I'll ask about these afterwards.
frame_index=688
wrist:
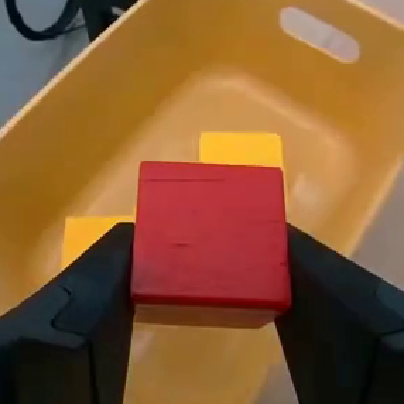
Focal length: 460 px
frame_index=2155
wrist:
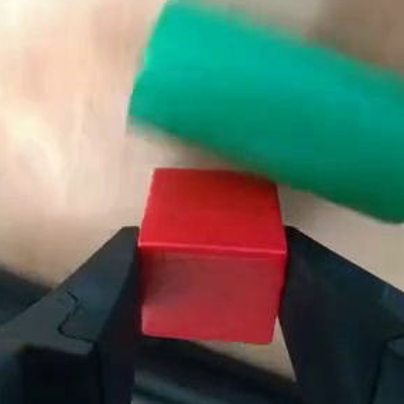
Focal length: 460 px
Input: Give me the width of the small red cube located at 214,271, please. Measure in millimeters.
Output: 28
